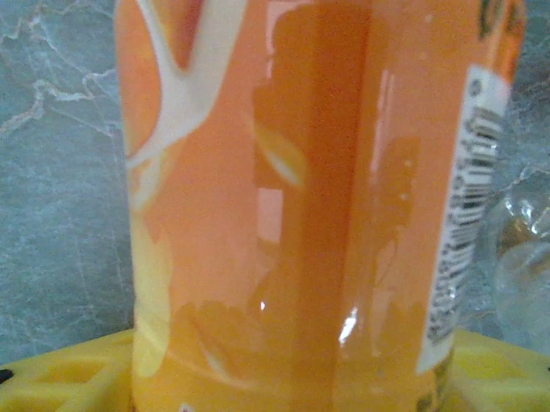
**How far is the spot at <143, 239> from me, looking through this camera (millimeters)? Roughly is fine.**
61 mm

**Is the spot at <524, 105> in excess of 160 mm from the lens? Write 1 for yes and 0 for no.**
0

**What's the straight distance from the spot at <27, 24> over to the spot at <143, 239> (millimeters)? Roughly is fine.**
66 mm

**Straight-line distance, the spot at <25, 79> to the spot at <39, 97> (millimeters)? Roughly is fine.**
5 mm

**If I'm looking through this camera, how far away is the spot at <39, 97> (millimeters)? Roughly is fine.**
85 mm

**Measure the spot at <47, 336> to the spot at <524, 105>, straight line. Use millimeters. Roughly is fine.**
151 mm

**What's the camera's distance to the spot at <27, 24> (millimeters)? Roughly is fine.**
82 mm

